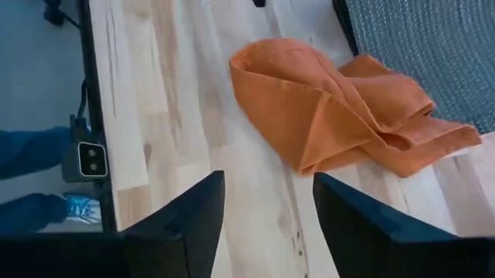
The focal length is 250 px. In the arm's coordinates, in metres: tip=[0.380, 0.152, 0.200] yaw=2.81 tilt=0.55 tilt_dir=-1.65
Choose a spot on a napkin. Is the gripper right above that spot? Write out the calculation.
Napkin: at (339, 116)
Spot straight below the gripper: (281, 183)
Offset right in the image ≈ 0.061 m
Offset up in the image ≈ 0.068 m
Image right, in the arm's axes = (cos(yaw), sin(yaw)) = (cos(2.81), sin(2.81)) = (-0.946, 0.326)
Image up, in the arm's axes = (-sin(yaw), cos(yaw)) = (-0.326, -0.946)
Move = offset right * image right + offset up * image up = 0.061 * (-0.946, 0.326) + 0.068 * (-0.326, -0.946) = (-0.080, -0.044) m
New position = tip + move = (0.380, 0.152) + (-0.080, -0.044) = (0.300, 0.108) m
Length of the move = sqrt((-0.080)^2 + (-0.044)^2) = 0.091 m
Lined up (within 0.02 m)? 0.091 >= 0.02, so no
